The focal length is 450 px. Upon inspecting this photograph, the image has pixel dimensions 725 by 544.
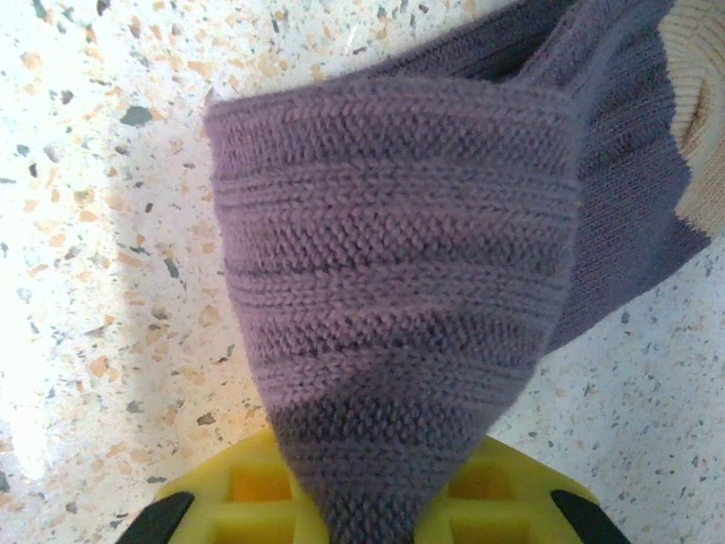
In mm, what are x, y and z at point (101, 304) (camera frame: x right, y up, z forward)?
(-50, -5, 84)

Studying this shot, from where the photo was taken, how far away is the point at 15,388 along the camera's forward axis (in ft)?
0.268

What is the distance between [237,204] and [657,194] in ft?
0.323

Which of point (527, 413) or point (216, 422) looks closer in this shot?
point (216, 422)

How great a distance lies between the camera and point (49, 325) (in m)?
0.082

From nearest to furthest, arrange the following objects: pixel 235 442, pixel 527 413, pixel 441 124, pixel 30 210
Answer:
pixel 441 124 → pixel 30 210 → pixel 235 442 → pixel 527 413

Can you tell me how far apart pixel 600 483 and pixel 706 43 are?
12.8 centimetres

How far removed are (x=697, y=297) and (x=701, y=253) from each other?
1.5cm

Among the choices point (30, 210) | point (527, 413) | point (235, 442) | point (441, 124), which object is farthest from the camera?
point (527, 413)

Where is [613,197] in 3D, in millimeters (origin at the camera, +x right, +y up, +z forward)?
(57, 18, 101)

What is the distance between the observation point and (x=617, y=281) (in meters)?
0.111

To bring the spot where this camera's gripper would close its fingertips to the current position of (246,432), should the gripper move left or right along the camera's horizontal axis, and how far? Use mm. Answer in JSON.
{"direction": "left", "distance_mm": 28}

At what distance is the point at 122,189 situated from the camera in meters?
0.082

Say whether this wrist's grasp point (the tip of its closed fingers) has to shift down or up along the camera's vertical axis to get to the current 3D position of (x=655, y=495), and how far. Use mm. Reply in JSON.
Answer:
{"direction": "down", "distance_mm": 42}

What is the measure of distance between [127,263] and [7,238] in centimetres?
1.9

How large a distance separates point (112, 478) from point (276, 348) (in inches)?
2.36

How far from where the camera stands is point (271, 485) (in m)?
0.072

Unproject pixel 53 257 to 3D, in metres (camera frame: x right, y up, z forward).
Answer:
(-0.057, 0.003, 0.080)

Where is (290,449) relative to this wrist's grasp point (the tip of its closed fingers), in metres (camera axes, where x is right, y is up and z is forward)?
(-0.011, 0.011, -0.033)

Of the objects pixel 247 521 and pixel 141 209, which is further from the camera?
pixel 141 209

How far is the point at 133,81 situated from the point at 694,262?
16.1cm

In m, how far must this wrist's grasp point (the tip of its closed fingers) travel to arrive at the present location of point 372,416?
0.042

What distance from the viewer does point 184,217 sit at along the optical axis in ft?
0.284

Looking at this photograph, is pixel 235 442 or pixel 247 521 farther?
pixel 235 442

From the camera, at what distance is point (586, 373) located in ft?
0.430

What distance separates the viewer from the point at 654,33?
0.323ft

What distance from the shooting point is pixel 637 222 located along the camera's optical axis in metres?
0.105
